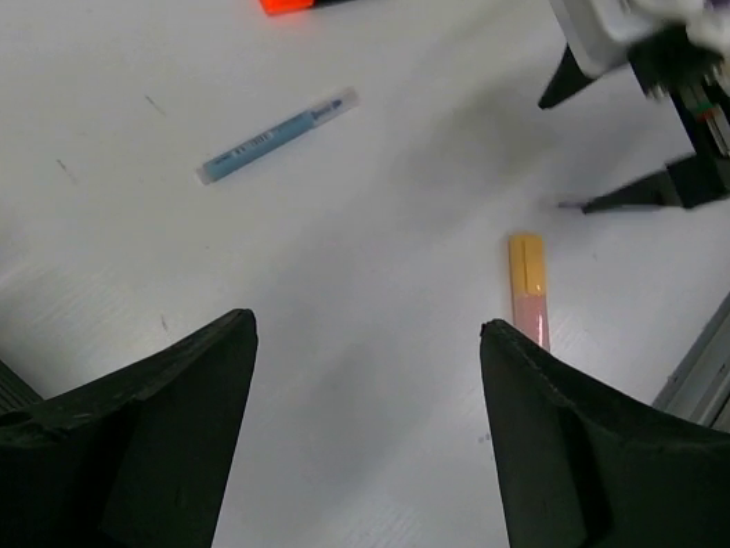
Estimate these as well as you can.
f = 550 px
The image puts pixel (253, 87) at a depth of 353 mm.
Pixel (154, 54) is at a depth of 338 mm.
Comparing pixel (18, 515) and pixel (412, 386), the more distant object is pixel (412, 386).
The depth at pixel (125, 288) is 308 mm.
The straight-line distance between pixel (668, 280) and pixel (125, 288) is 397 mm.
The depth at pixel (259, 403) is 317 mm.
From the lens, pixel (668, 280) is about 426 mm away.
